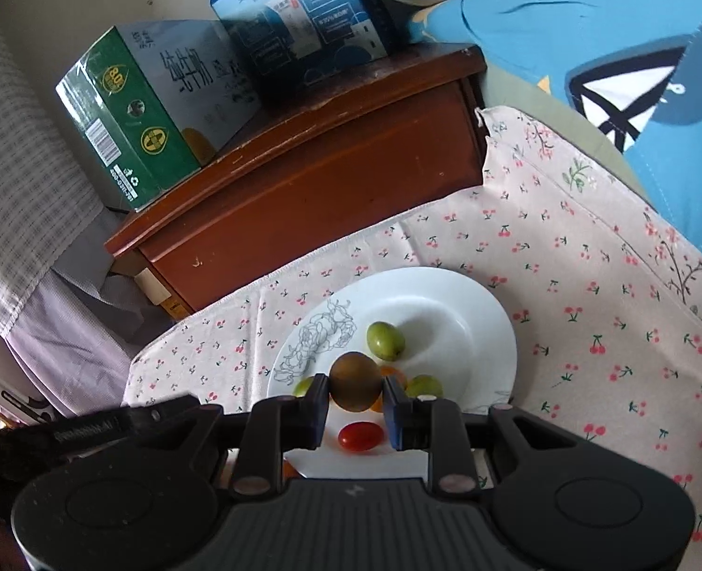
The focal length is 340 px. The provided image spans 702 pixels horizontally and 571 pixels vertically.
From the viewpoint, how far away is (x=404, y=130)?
351 mm

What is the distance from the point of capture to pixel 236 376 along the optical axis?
34.8cm

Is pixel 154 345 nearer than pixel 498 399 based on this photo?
No

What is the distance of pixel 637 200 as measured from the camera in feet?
0.523

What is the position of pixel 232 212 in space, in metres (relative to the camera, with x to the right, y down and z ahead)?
(-0.138, -0.085, 0.384)

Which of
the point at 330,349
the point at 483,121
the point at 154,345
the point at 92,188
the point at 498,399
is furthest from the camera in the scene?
the point at 92,188

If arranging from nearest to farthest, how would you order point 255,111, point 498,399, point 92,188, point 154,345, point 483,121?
1. point 498,399
2. point 483,121
3. point 154,345
4. point 255,111
5. point 92,188

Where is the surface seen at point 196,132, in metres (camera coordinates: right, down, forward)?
(-0.171, -0.171, 0.334)

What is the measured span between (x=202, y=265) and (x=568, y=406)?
1.388 feet

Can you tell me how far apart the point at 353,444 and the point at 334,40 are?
1.766 feet

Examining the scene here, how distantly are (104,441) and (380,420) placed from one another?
0.183m

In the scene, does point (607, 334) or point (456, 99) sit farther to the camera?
point (456, 99)

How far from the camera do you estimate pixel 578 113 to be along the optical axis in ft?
0.607

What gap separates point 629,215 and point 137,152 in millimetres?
450

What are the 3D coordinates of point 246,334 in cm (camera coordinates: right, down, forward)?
(-12.1, 5.6, 38.9)

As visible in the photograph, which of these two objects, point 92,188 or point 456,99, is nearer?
point 456,99

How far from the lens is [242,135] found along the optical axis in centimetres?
38.2

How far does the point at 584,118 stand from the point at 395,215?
26.1 cm

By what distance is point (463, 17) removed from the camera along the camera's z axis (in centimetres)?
26.8

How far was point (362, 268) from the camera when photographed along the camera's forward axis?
1.251ft

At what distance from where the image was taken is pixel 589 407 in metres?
0.177

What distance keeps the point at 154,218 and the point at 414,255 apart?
29.7cm

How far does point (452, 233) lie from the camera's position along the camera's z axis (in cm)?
35.8
